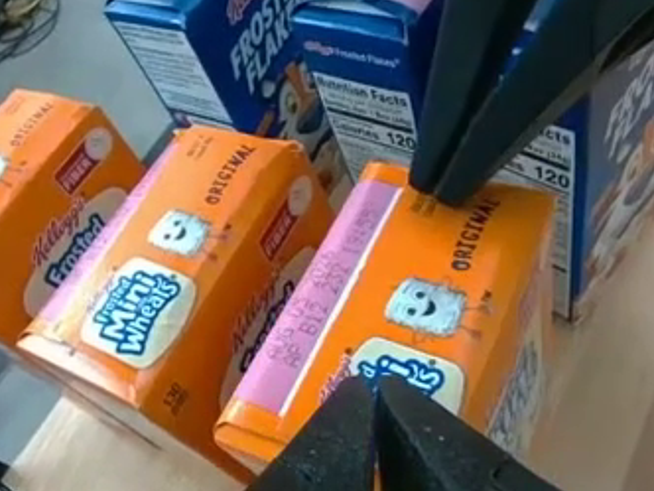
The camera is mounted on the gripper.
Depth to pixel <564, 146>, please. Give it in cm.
In this image, the depth of pixel <564, 146> is roughly 16.4 centimetres.

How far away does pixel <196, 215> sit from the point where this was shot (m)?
In this image, the depth of pixel <196, 215> is roughly 0.146 metres.

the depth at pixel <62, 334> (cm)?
The distance from the camera to pixel <62, 334> is 13.7 centimetres.

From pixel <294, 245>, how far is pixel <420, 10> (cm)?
Between pixel <294, 245> and pixel <420, 10>, the distance is 7.1 centimetres.

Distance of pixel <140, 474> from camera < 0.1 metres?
nope

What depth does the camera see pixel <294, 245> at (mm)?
Relative to the camera, pixel <294, 245> sits at a depth of 157 millimetres.

